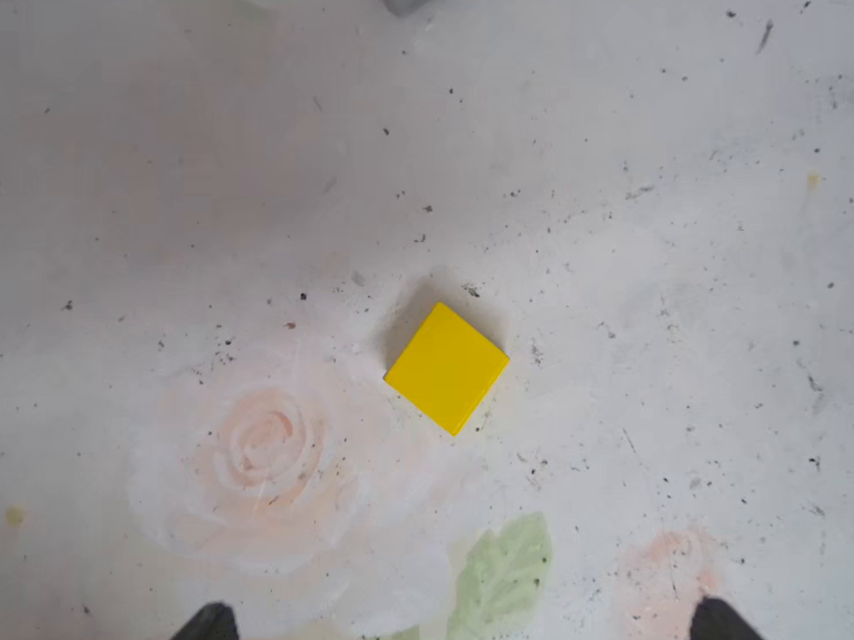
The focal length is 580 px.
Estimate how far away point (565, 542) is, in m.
0.205
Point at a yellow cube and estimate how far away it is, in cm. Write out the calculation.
Position in the image: (447, 367)
Opposite edges: (416, 407), (476, 328)
Span in the image = sqrt((476 - 416)**2 + (407 - 328)**2) = 99 px
Physical span ~ 3.1 cm
Depth = focal length * physical span / span in the image = 580 * 3.1 / 99 = 18.2 cm
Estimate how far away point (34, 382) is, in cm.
19.8
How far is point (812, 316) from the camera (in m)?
0.207
